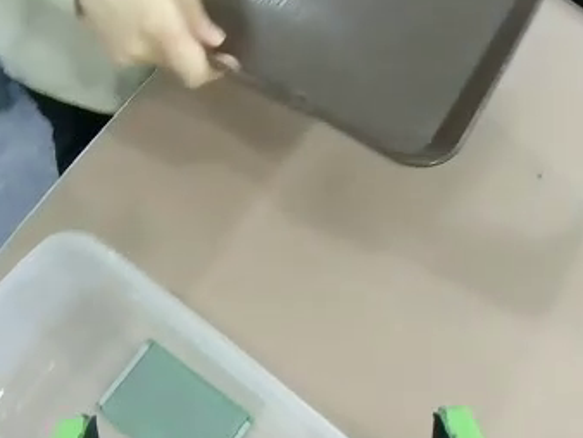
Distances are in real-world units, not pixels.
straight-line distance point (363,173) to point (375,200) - 3.2 centimeters
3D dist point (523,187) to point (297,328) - 29.7 centimeters
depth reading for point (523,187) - 65.3 centimeters
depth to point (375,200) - 62.1 centimeters
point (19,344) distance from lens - 52.3 centimeters
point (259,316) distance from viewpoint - 56.5 centimeters
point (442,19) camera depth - 45.2 centimeters
